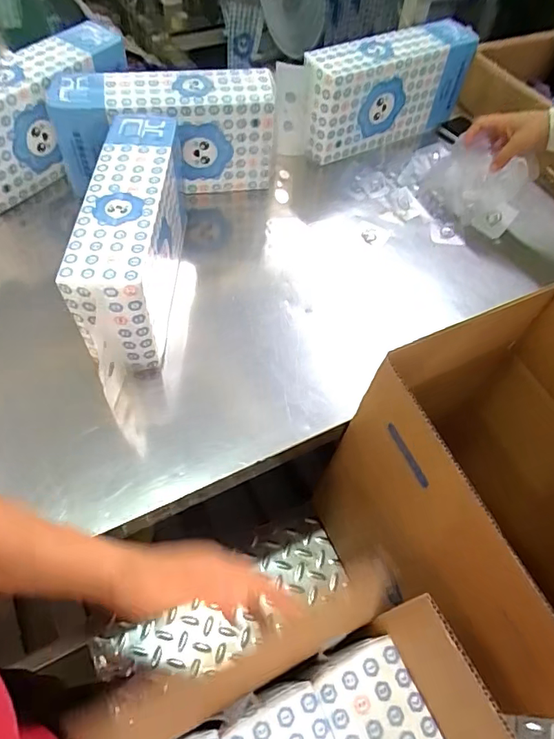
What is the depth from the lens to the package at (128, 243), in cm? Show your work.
Opposite edges: (139, 116), (98, 359)
Physical span across the view ≈ 32.6 cm
Span in the image = √((139 − 98)² + (359 − 116)²) = 246 px
Focal length ≈ 500 px
Distance = focal length × physical span / span in the image = 500 × 32.6 / 246 = 66.3 cm
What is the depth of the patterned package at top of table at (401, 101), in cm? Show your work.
Opposite edges: (307, 94), (475, 52)
Physical span across the view ≈ 32.0 cm
Span in the image = √((475 − 307)² + (94 − 52)²) = 173 px
Distance = focal length × physical span / span in the image = 500 × 32.0 / 173 = 92.5 cm
